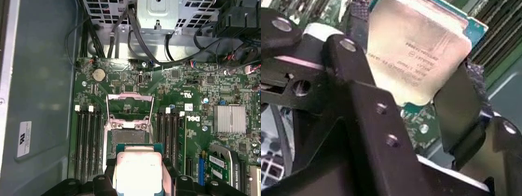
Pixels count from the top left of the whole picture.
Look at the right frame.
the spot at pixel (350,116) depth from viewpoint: 8.4 cm.
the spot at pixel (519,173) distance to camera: 9.5 cm.
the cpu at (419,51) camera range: 14.6 cm.
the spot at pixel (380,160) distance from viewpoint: 7.2 cm.
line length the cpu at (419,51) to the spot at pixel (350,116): 6.9 cm.
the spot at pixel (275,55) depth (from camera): 9.7 cm.
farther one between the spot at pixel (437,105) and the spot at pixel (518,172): The spot at pixel (437,105).
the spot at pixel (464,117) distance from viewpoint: 13.6 cm.
